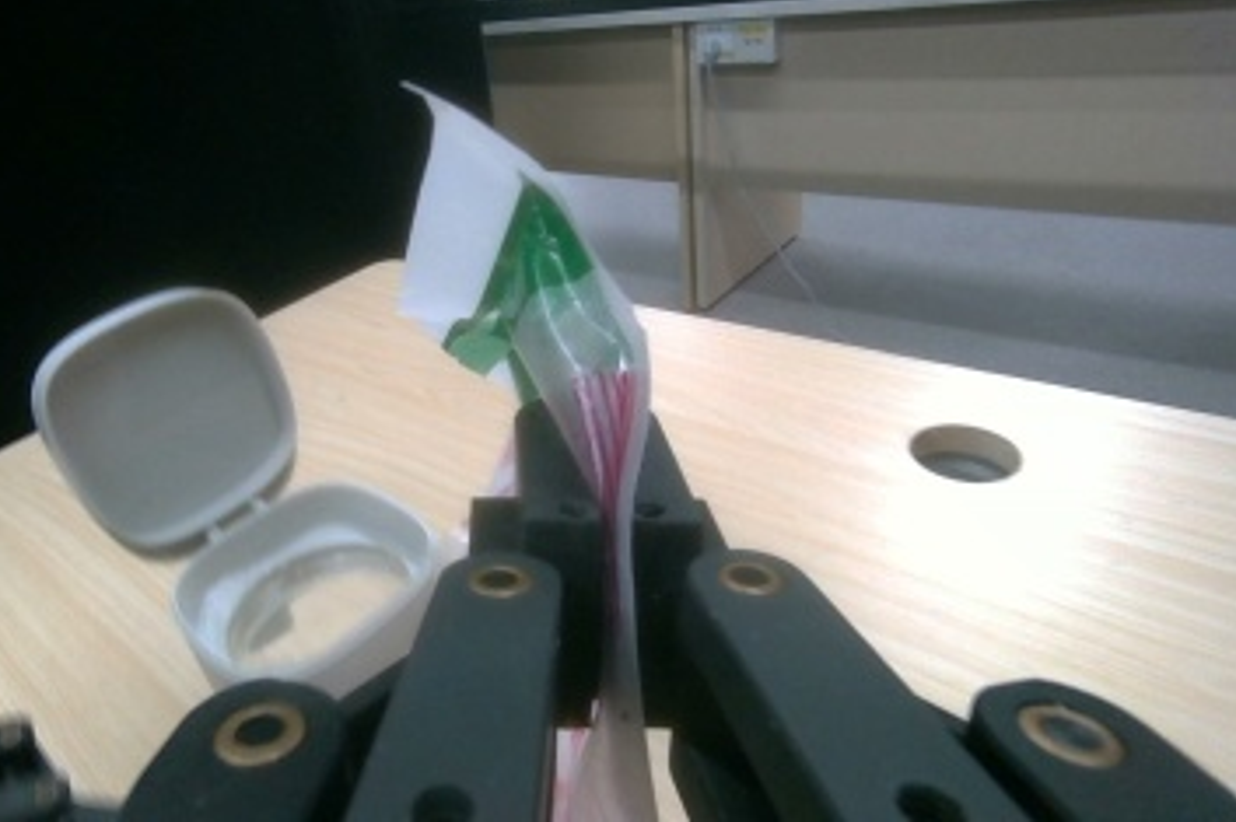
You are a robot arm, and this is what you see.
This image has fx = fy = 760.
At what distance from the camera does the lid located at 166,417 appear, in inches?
9.5 in
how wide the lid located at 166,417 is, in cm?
7.3 cm
